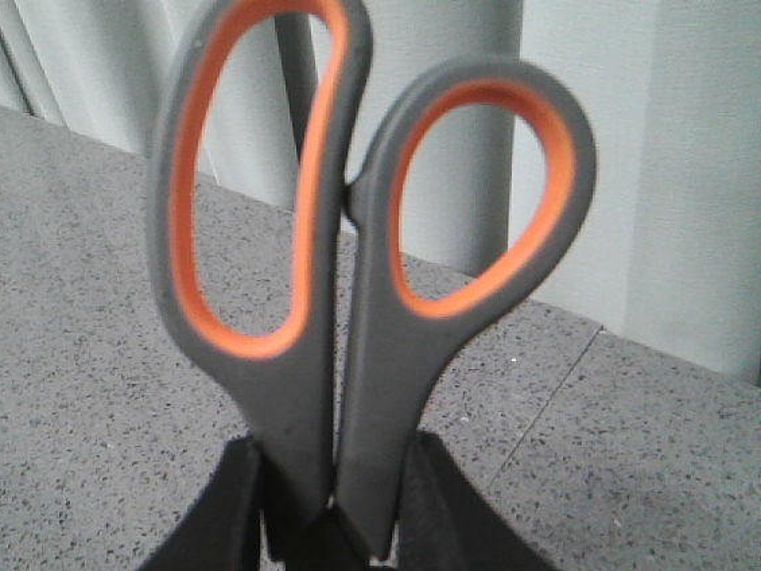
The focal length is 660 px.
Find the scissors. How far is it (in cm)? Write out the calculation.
Location: (327, 497)
Edge pixels: (151, 171), (456, 351)
Apparent size = √((456 − 151)² + (351 − 171)²) = 354 px
Actual size ≈ 6.3 cm
Distance from the camera = focal length × actual size / apparent size = 660 × 6.3 / 354 = 11.7 cm
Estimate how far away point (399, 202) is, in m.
0.12
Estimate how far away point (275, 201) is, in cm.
47.0
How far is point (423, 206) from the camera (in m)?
0.40
